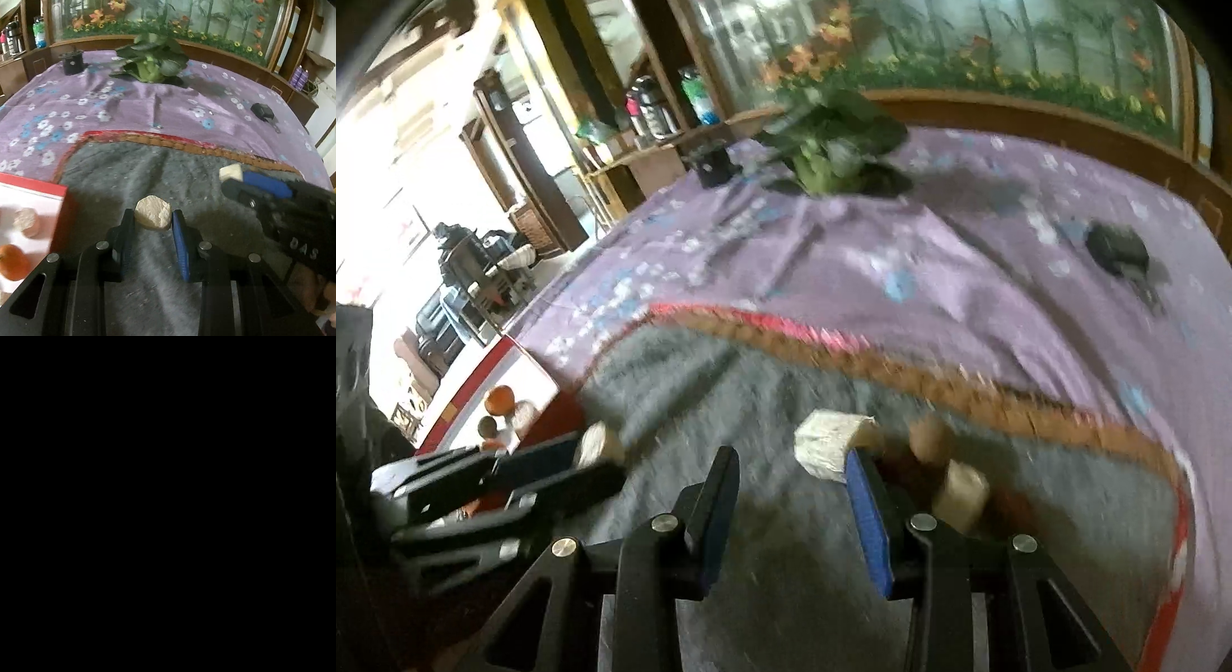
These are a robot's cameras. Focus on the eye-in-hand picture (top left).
The true width of the pale fruit chunk located at (152, 216) is 1 inch.
The purple flowered cloth located at (128, 108) has a depth from the camera of 11 inches.
The camera's distance to the leafy green plant located at (151, 60) comes out to 11 inches.
